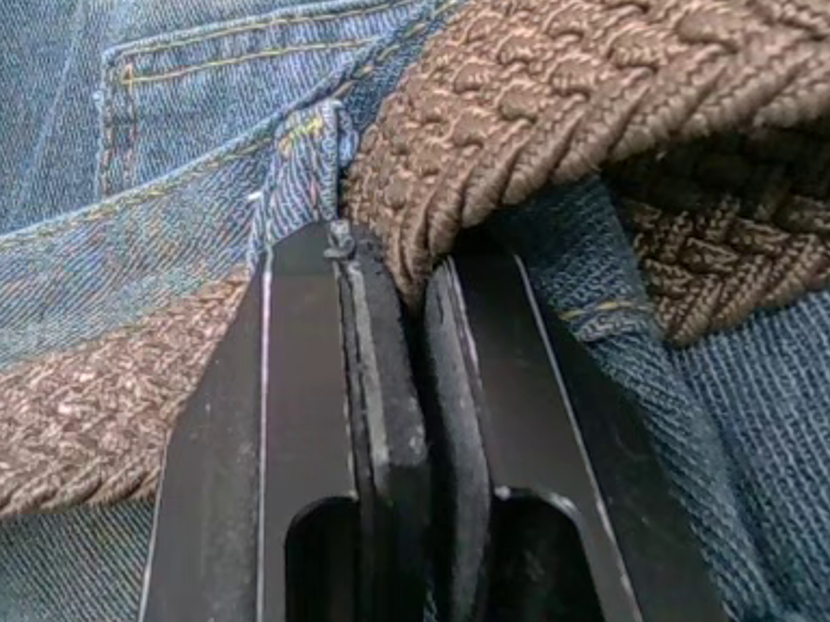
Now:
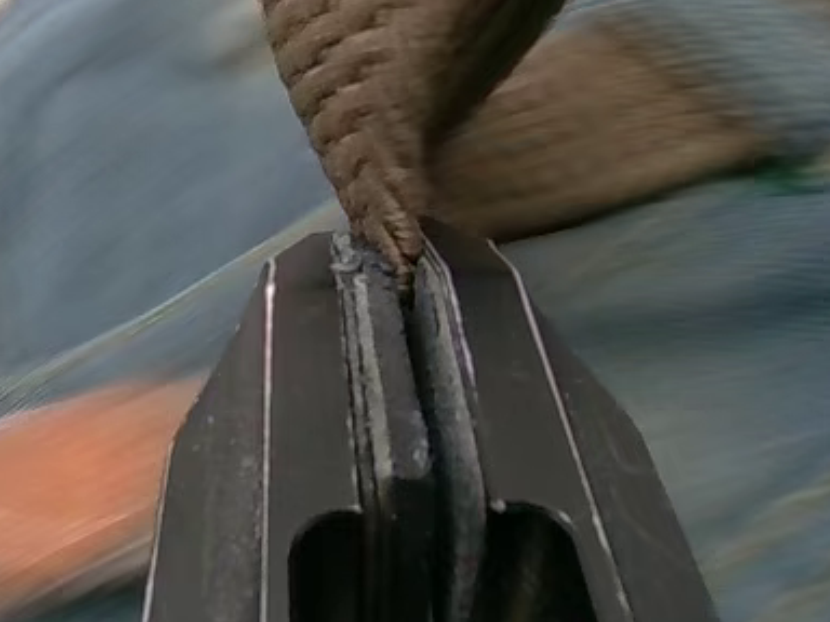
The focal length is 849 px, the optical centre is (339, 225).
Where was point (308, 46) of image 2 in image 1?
moved
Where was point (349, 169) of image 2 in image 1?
moved
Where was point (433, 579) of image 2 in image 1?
on the gripper
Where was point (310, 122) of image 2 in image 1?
moved
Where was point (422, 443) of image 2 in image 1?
on the gripper
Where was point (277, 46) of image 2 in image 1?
moved
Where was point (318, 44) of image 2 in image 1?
moved
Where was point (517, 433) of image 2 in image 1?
on the gripper
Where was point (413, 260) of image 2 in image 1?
on the gripper
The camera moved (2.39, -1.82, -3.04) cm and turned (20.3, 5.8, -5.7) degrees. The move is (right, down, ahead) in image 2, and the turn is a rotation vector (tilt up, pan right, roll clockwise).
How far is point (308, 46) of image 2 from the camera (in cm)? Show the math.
Match in image 1: it moved, so can't triangulate
Estimated depth: about 8.6 cm
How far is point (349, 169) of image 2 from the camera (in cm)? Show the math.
Match in image 1: it moved, so can't triangulate
Estimated depth: about 8.3 cm
